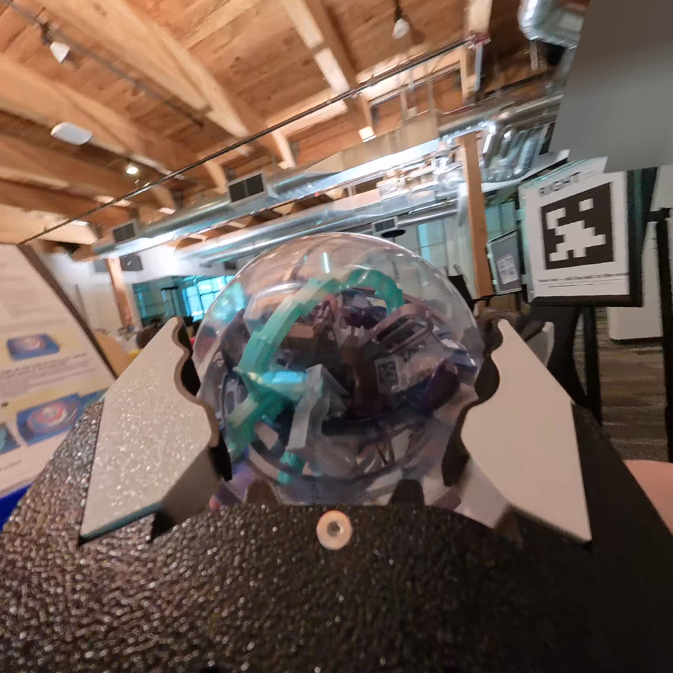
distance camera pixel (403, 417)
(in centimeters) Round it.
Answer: 13 centimetres
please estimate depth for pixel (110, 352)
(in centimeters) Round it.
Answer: 54 centimetres
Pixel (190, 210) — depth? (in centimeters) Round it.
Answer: 453 centimetres
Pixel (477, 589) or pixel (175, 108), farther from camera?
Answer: Pixel (175, 108)
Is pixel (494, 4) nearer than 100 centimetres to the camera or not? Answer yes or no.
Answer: No
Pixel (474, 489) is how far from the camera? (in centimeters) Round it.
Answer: 6 centimetres
